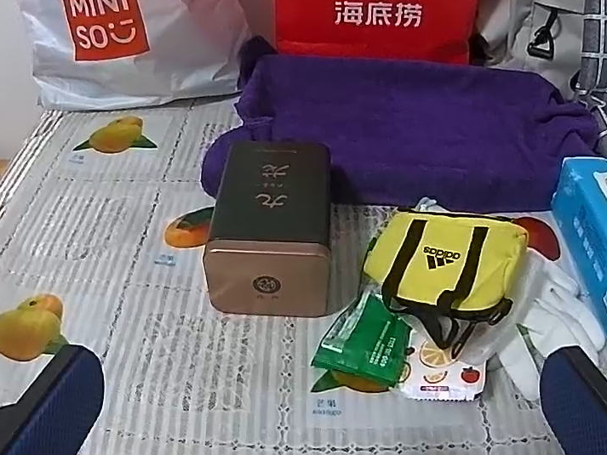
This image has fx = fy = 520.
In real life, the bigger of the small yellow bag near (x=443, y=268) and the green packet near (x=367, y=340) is the small yellow bag.
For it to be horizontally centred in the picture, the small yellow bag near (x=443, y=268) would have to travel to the left.
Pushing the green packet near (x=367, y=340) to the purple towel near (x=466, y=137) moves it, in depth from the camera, farther
